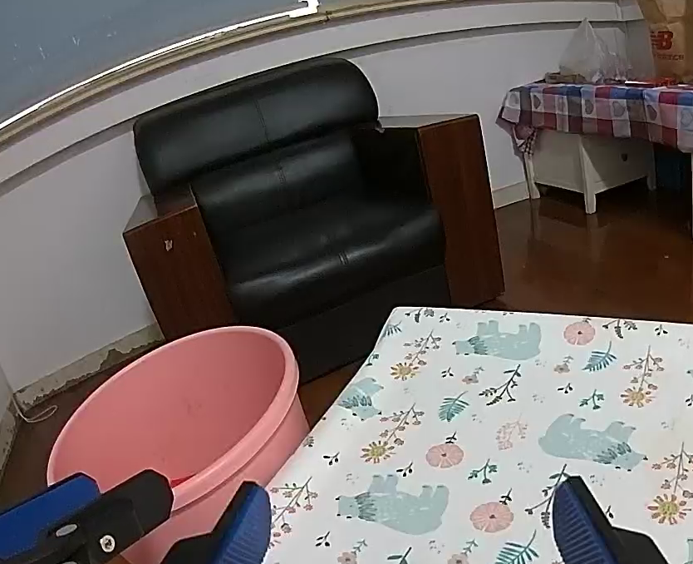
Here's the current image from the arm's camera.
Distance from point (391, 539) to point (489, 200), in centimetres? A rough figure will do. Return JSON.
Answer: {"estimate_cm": 117}
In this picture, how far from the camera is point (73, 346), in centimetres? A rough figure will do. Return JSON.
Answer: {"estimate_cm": 177}
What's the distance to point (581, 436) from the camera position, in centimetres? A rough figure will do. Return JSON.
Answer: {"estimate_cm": 27}
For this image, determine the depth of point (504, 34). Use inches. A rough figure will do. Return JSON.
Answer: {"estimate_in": 77}
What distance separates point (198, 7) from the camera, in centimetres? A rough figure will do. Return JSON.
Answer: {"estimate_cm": 157}
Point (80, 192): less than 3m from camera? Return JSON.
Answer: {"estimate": true}
